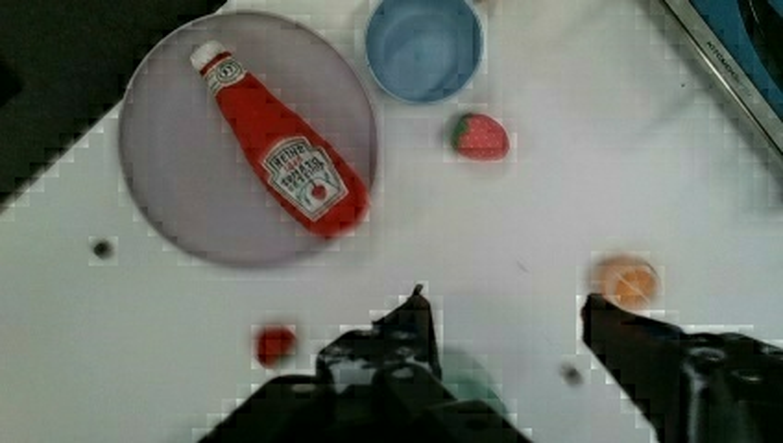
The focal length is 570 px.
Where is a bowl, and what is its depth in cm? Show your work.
Pixel: (423, 47)
Edge pixels: (366, 51), (481, 51)
Size in the image = 481 − 366 = 115 px
Actual size ≈ 10.8 cm
Depth = focal length × actual size ÷ size in the image = 570 × 10.8 ÷ 115 = 53.5 cm
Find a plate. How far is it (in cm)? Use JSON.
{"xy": [176, 203], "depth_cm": 53.9}
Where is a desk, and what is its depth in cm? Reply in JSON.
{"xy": [554, 231], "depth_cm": 56.1}
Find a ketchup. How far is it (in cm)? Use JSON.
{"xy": [281, 152], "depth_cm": 48.5}
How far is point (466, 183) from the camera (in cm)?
55.8
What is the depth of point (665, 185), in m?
0.566
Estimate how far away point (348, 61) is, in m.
0.535
